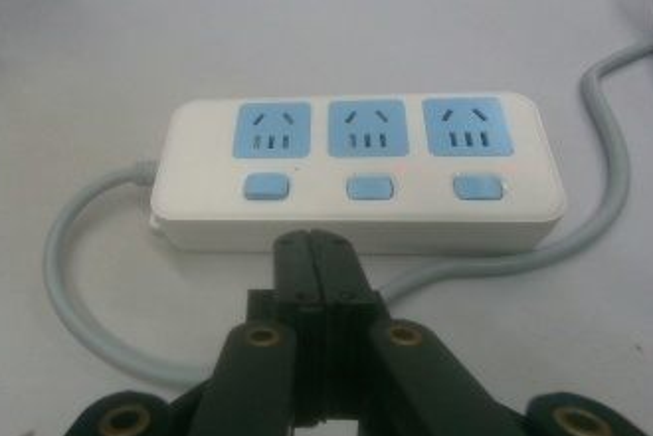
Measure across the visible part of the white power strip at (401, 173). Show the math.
True size ≈ 16.3 cm
Endpoints: (159, 173), (557, 173)
Size in the image = 557 - 159 = 398 px
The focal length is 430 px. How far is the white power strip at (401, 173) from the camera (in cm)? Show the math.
Distance from the camera = focal length · true size / size in the image = 430 · 16.3 / 398 = 17.6 cm
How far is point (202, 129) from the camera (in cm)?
19.9
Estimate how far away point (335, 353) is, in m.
0.080
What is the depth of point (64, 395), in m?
0.173
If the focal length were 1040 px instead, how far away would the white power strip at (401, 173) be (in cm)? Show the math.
Distance from the camera = focal length · true size / size in the image = 1040 · 16.3 / 398 = 42.6 cm
